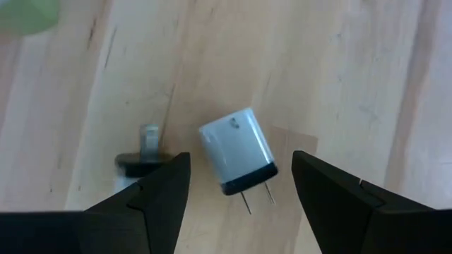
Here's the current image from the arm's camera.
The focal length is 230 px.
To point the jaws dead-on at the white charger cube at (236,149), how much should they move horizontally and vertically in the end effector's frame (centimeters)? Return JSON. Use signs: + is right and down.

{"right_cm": -0.5, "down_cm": -0.7}

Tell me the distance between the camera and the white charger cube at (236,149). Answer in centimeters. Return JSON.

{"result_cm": 10.8}

